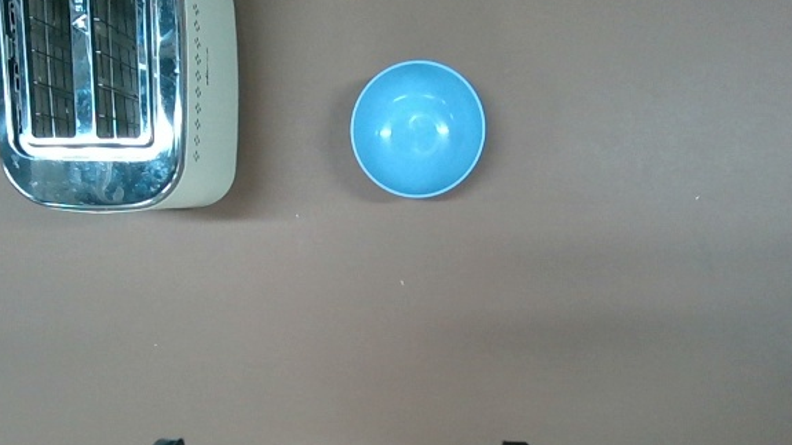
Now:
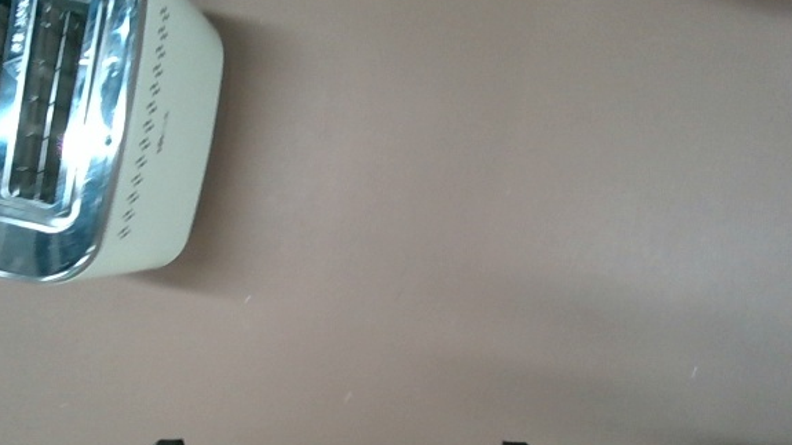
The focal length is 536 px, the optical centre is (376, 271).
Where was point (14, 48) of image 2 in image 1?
[78, 9]
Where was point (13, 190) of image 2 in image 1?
[99, 135]
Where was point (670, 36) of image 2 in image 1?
out of view
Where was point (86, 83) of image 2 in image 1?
[144, 25]
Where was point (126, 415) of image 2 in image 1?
[211, 339]
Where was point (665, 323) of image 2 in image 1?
[662, 159]
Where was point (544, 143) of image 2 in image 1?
[529, 22]
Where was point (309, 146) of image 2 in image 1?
[323, 67]
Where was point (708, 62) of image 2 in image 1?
out of view
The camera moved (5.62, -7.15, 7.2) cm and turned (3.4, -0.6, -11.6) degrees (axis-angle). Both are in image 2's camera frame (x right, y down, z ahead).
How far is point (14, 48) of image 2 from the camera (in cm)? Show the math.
Same point in image 1: (78, 9)
Lens distortion: small
Without the rotation = (78, 9) rotated by (-3.4, 0.6, 11.6) degrees = (147, -3)
Disparity in x = 147 - 14 = 133 px
Pixels from centre = 147 - 376 = -229 px
Depth = (focal length · move right - pixels from centre · move ahead) / disparity = (536 · 5.62 - (-229) · 7.2) / 133 = (3012.32 - (-1648.8)) / 133 = 4661.12 / 133 = 35.0 cm
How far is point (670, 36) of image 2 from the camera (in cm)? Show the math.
Same point in image 1: out of view, so can't triangulate
Estimated depth ≈ 49.5 cm
